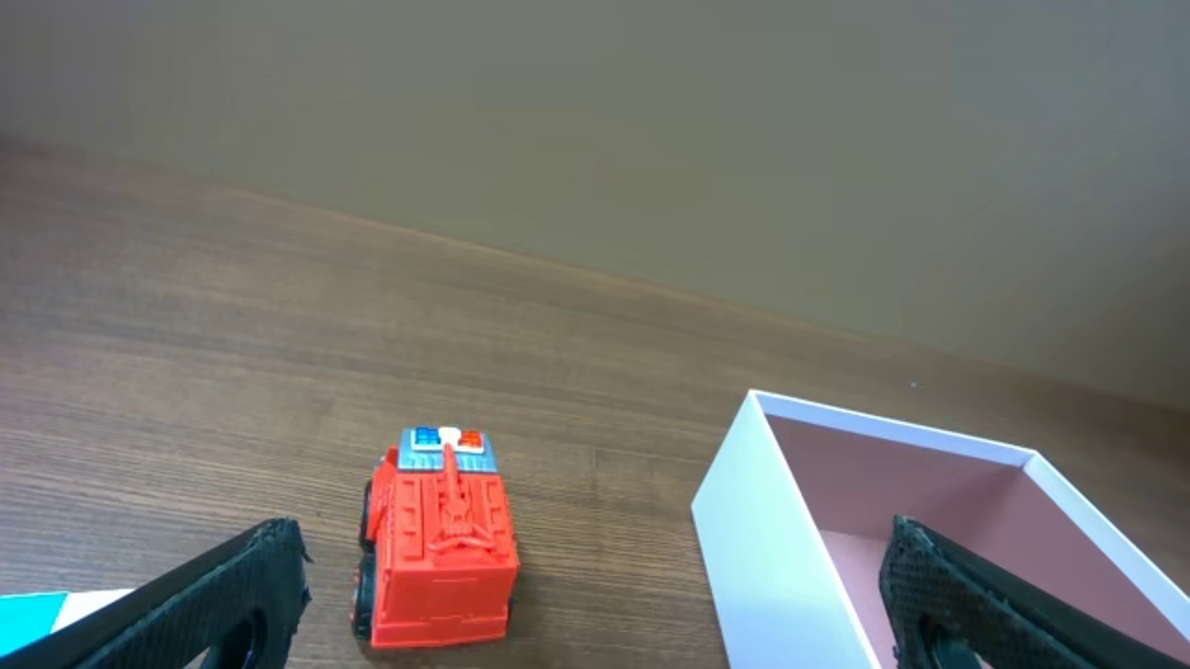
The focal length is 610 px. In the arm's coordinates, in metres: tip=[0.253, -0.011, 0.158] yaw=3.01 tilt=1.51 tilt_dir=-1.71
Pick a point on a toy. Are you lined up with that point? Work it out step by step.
Toy: at (432, 601)
Where the gripper would land if lowered straight down: below the image
Gap right in the image ~ -0.025 m
Gap up in the image ~ 0.075 m
Image right, in the arm's axes = (cos(yaw), sin(yaw)) = (cos(3.01), sin(3.01)) = (-0.991, 0.131)
Image up, in the arm's axes = (-sin(yaw), cos(yaw)) = (-0.131, -0.991)
Move = gap right * image right + gap up * image up = -0.025 * (-0.991, 0.131) + 0.075 * (-0.131, -0.991) = (0.015, -0.078) m
New position = tip + move = (0.253, -0.011) + (0.015, -0.078) = (0.268, -0.089) m
Length of the move = sqrt(0.015**2 + (-0.078)**2) = 0.079 m
Lined up (within 0.02 m)? 0.079 >= 0.02, so no
